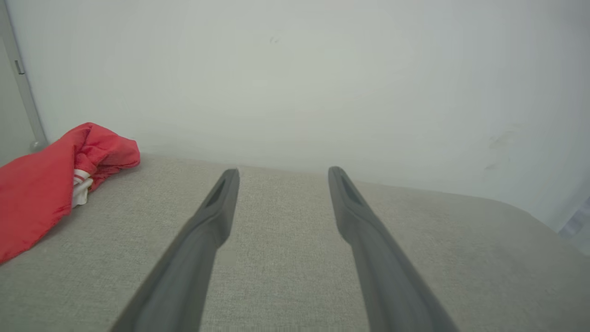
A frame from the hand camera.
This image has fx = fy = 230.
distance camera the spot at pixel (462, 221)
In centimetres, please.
around 42.3 cm

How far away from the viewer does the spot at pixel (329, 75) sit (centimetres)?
around 58.3 cm

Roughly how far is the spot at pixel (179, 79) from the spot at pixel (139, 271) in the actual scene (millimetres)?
around 494 mm

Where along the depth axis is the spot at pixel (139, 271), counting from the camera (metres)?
around 0.230 m

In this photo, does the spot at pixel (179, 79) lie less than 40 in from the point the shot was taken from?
yep

